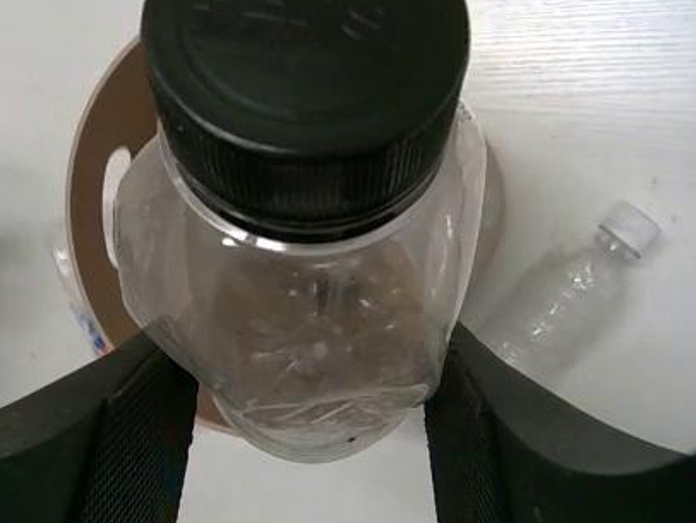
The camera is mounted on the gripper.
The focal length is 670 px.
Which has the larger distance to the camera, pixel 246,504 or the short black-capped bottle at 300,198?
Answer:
pixel 246,504
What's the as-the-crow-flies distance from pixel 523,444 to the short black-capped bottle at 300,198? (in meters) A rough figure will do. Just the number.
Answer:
0.04
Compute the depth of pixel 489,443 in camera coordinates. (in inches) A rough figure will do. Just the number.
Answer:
3
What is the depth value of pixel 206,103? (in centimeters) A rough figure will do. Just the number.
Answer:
7
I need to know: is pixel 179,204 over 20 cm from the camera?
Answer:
No.
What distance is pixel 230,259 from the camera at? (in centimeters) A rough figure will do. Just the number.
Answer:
9
